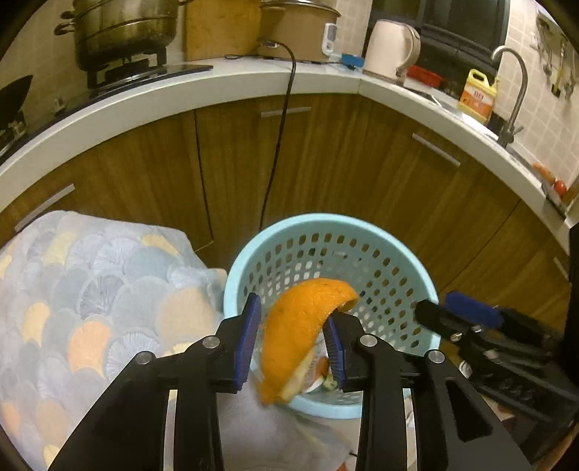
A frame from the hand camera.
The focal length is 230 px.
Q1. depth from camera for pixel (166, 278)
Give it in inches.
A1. 6.9 in

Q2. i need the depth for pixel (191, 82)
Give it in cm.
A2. 26.9 cm

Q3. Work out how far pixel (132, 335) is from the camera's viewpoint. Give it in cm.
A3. 13.5 cm

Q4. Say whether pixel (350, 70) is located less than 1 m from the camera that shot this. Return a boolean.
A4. true

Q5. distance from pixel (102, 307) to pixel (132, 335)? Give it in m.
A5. 0.043 m

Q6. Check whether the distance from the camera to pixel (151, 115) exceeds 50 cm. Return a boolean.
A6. false

